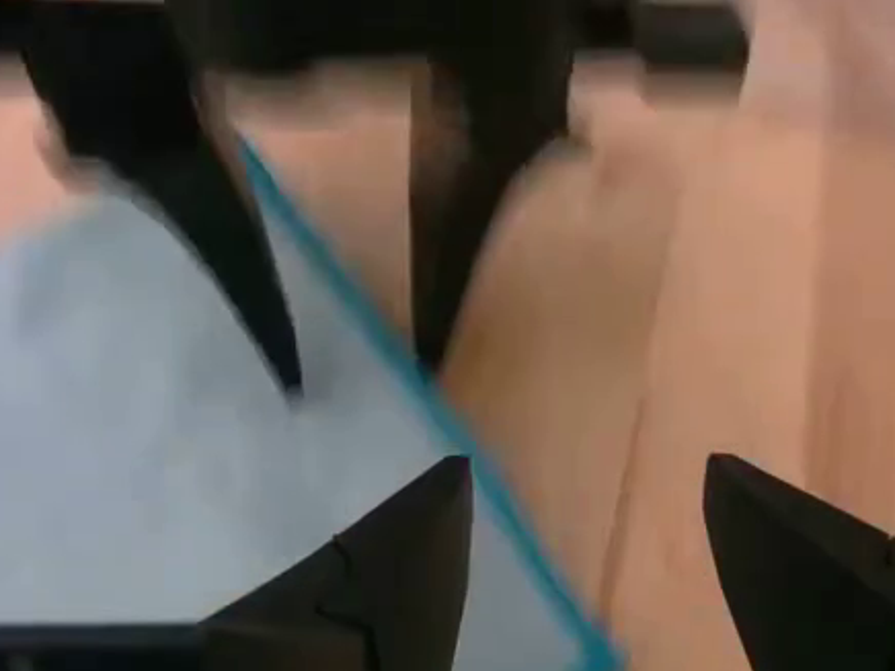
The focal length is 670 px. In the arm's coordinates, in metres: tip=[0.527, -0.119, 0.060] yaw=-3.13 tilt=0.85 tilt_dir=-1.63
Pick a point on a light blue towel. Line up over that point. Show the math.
Light blue towel: pixel (89, 438)
Spot straight below the gripper: (554, 570)
Gap right in the image ≈ -0.123 m
Gap up in the image ≈ 0.033 m
Image right, in the arm's axes = (cos(yaw), sin(yaw)) = (cos(-3.13), sin(-3.13)) = (-1.000, -0.012)
Image up, in the arm's axes = (-sin(yaw), cos(yaw)) = (0.012, -1.000)
Move = gap right × image right + gap up × image up = -0.123 × (-1.000, -0.012) + 0.033 × (0.012, -1.000) = (0.123, -0.032) m
Target = tip + move = (0.527, -0.119) + (0.123, -0.032) = (0.650, -0.151) m
Length of the move = √(0.123² + (-0.032)²) = 0.127 m
Lined up already (within 0.02 m)? 0.127 ≥ 0.02, so no
